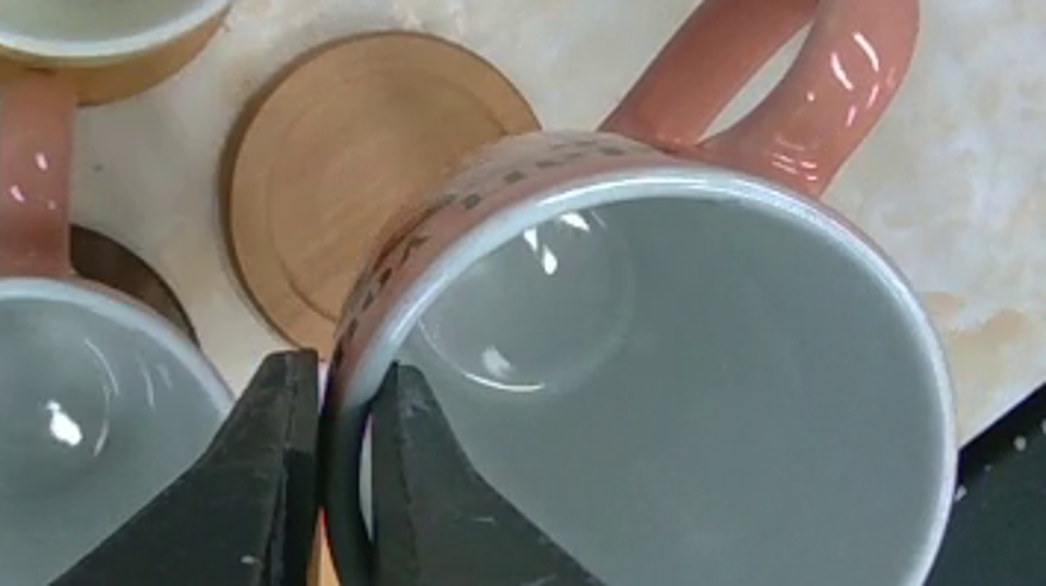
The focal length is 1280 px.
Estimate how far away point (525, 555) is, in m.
0.088
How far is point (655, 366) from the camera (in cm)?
18.4
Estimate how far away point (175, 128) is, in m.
0.326
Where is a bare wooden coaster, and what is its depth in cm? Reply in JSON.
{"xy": [340, 178], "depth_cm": 33.0}
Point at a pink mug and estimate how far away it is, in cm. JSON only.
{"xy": [679, 381], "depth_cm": 17.8}
